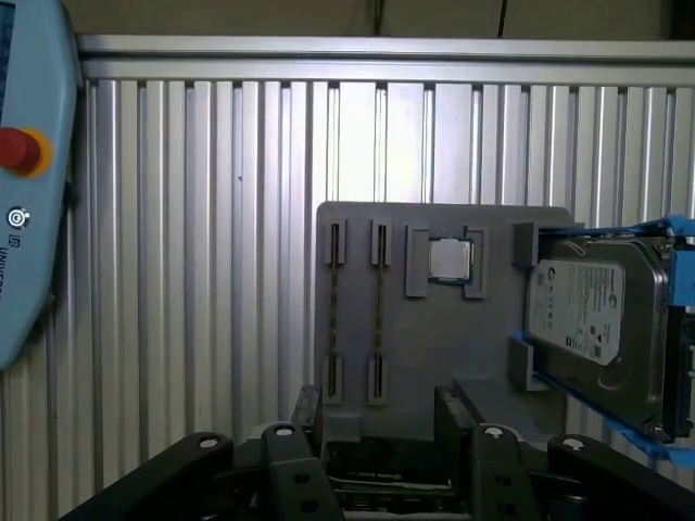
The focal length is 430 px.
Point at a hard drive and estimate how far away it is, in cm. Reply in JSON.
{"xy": [593, 326], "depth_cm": 25.4}
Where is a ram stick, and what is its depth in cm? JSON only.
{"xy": [335, 314], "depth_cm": 34.8}
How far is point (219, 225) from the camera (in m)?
0.355
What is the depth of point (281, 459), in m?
0.092
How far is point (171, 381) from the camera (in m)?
0.361
